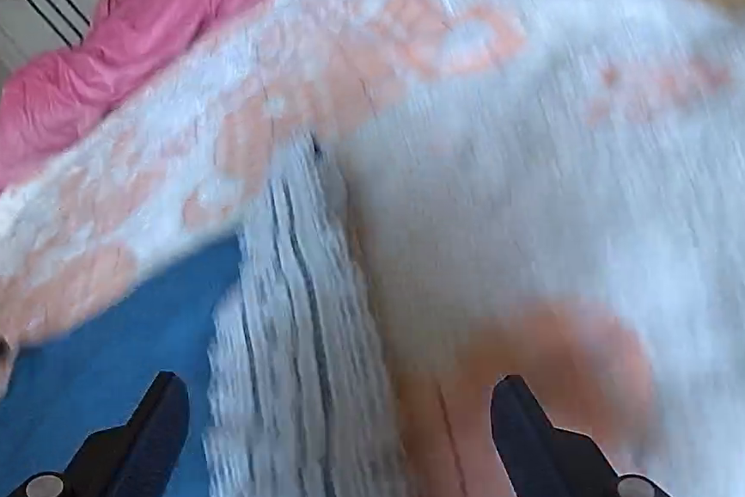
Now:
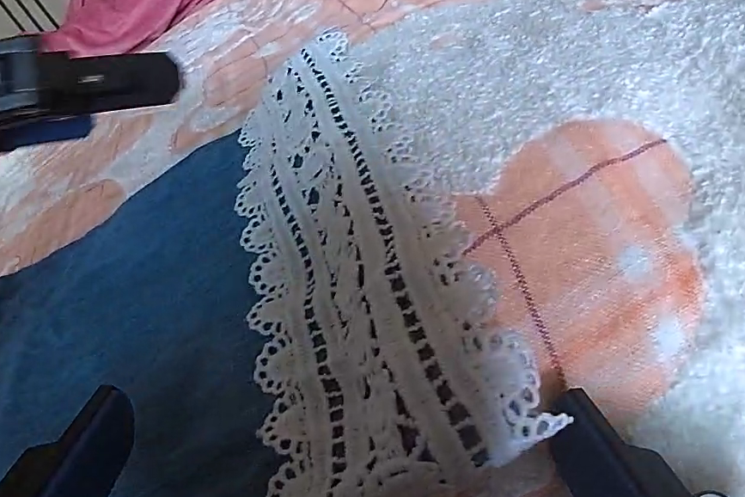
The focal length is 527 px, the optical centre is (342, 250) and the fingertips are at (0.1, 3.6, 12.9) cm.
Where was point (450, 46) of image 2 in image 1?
[445, 157]
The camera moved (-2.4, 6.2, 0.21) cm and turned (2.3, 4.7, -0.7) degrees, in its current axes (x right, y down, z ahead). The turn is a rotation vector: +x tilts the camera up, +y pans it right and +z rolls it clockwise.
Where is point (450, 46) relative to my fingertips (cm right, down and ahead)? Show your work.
Match in image 1: (445, 157)
Lens distortion: too large to triangulate
Depth by eye: about 23.2 cm
Right of the camera: about 5.1 cm
Down from the camera: about -9.6 cm
From the fingertips = (right, down, depth) - fingertips = (5.1, -9.6, 23.2) - (0.1, 3.6, 12.9) = (5.0, -13.2, 10.3) cm
Between the fingers? no
